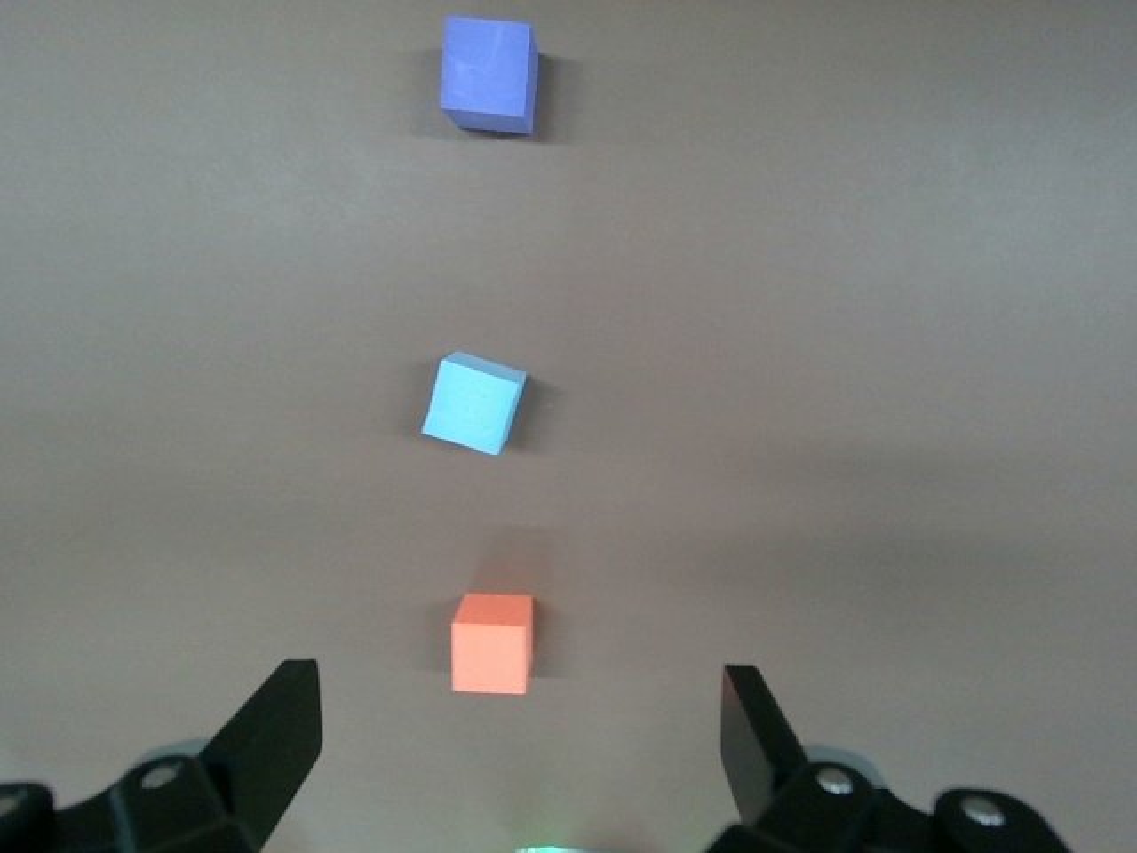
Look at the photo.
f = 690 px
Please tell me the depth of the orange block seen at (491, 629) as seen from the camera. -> About 0.571 meters
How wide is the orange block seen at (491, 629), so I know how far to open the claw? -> About 0.067 meters
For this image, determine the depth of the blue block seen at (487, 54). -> About 0.469 meters
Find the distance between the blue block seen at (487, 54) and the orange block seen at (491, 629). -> About 0.437 meters
